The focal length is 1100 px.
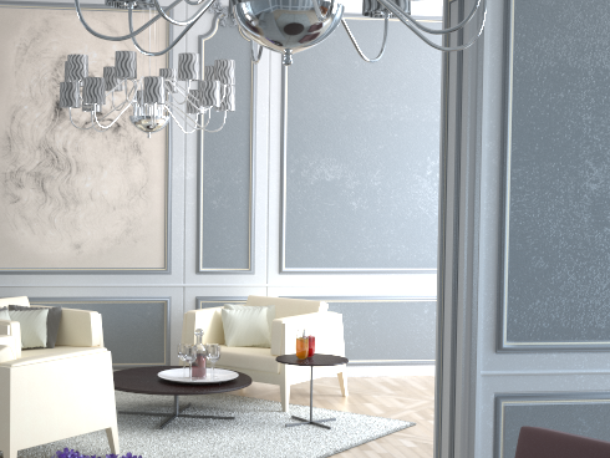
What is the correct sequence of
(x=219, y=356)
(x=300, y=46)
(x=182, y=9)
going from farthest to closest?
(x=182, y=9) > (x=219, y=356) > (x=300, y=46)

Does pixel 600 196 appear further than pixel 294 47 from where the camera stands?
Yes

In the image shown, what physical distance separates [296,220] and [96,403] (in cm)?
282

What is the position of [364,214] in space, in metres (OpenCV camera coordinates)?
(0.42, -0.10, 7.91)

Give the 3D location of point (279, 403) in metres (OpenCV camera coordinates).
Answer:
(-0.16, 1.09, 6.85)

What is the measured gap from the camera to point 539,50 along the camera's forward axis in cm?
426

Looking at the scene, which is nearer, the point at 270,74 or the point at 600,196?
the point at 600,196

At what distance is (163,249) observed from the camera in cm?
762

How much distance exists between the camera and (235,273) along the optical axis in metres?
7.73

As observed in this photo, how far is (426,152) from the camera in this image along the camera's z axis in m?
7.99

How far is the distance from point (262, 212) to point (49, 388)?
9.74 ft

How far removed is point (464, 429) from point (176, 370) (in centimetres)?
264

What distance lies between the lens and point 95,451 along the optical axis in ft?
18.1

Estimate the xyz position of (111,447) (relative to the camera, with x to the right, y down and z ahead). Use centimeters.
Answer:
(-96, 109, 543)

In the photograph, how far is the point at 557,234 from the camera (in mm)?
4303

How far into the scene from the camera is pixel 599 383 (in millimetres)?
4368

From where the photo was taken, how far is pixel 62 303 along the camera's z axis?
7481mm

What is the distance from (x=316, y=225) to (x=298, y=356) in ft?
5.75

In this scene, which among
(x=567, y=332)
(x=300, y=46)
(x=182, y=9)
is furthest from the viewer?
(x=182, y=9)

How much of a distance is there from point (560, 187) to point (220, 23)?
3893mm

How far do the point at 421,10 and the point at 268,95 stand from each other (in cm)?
127

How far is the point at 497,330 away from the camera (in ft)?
14.0

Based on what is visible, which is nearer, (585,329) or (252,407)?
(585,329)
